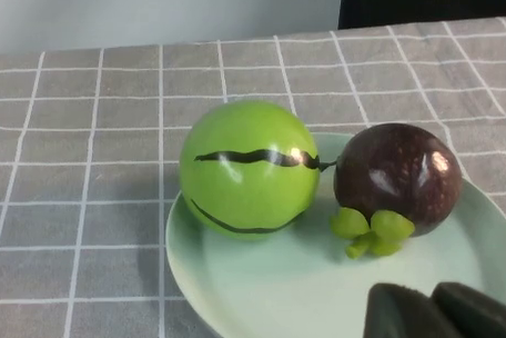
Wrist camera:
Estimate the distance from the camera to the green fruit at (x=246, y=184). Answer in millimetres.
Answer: 358 millimeters
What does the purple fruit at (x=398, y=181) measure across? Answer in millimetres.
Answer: 66 millimeters
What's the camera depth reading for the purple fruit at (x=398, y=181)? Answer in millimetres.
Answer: 356 millimeters
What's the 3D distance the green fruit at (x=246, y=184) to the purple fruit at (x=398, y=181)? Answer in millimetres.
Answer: 80 millimeters
